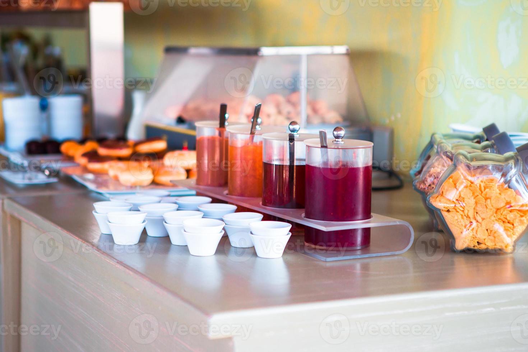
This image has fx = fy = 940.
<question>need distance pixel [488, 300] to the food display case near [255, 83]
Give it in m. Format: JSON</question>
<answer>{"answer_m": 1.09}</answer>
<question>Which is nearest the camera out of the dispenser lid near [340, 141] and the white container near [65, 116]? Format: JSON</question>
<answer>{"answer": "dispenser lid"}</answer>
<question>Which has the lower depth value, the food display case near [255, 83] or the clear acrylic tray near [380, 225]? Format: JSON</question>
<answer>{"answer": "clear acrylic tray"}</answer>
